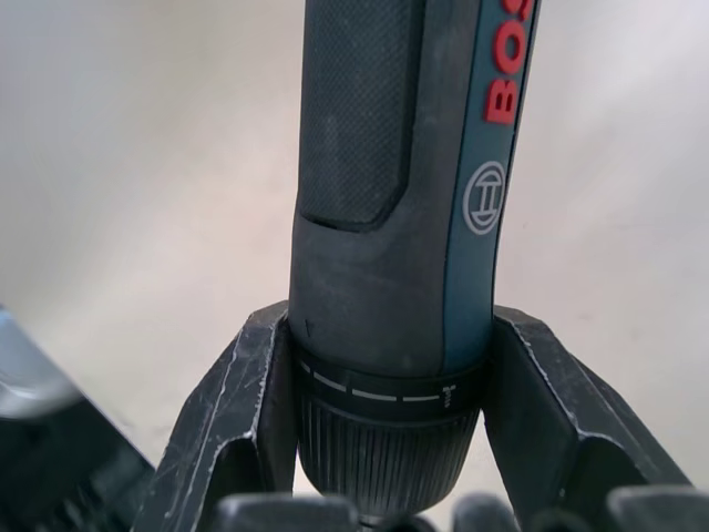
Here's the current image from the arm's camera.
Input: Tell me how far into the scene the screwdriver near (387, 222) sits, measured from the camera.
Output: 0.063 m.
